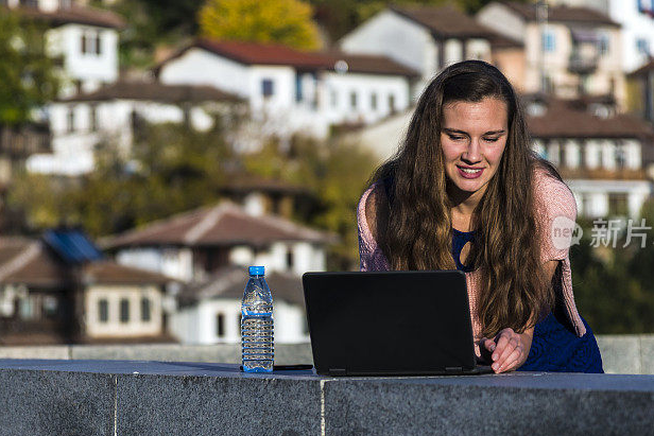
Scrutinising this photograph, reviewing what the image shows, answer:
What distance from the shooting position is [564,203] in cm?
481

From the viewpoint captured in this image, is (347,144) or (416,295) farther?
(347,144)

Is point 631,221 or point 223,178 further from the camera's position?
point 223,178

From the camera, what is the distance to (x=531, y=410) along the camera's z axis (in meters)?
3.53

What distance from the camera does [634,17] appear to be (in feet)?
87.4

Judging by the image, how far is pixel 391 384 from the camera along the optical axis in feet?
12.7

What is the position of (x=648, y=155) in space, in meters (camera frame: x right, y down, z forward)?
(6.90, -1.35, 33.56)

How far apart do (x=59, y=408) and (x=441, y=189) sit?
4.51 feet

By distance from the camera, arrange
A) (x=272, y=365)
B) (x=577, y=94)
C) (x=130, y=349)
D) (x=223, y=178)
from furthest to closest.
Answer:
(x=223, y=178), (x=577, y=94), (x=130, y=349), (x=272, y=365)

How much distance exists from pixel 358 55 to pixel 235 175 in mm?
14172

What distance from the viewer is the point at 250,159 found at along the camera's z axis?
66.0 meters

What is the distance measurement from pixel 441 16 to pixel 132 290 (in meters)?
23.8

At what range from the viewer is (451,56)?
7065 centimetres

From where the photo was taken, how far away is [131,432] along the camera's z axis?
15.2 feet

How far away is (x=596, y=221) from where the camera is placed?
2505 centimetres

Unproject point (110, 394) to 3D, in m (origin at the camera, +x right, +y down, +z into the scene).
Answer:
(-0.65, 0.53, 4.72)

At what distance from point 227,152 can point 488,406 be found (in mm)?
61877

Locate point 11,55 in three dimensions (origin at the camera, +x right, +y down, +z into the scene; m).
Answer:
(-14.47, -7.44, 72.29)

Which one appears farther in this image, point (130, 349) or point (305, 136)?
point (305, 136)

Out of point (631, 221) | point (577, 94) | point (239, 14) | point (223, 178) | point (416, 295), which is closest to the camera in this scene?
point (416, 295)

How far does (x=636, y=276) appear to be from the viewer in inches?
1433

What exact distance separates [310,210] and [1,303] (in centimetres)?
1401

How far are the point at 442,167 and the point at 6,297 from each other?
5405cm
